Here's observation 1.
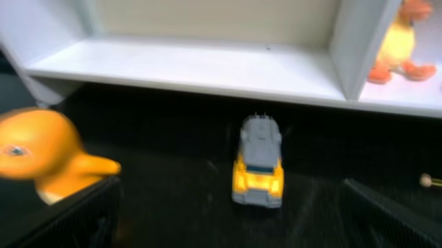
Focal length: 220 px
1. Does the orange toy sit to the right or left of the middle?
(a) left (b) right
(a)
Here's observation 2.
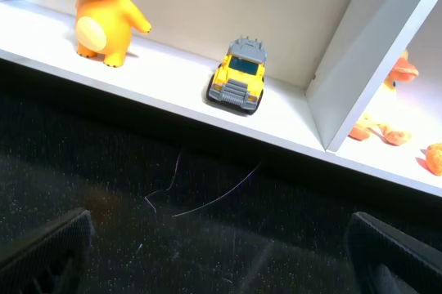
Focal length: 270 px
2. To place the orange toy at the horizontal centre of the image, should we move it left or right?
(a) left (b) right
(b)
